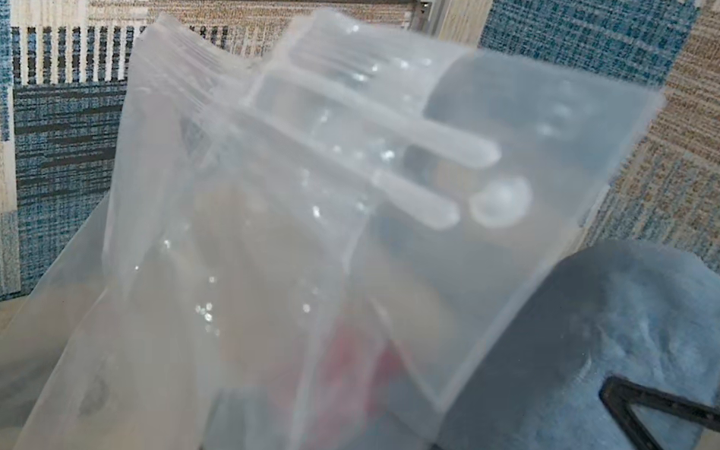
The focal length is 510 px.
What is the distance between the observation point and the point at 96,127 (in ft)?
1.734

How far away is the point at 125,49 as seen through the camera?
0.498 meters

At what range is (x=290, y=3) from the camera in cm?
60.1

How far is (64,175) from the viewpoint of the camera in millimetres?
534

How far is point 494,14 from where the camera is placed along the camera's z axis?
718mm

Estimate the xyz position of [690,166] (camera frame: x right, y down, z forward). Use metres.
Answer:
(0.322, -0.065, 0.599)

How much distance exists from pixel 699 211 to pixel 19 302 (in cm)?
73.9

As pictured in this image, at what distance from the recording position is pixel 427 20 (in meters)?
0.769

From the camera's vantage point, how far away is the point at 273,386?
0.431ft

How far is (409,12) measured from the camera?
744mm

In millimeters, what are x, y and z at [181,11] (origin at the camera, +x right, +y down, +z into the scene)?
(-197, -222, 515)

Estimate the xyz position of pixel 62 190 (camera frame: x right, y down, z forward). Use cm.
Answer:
(-34.7, -3.4, 54.3)

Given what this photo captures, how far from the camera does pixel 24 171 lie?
501 mm
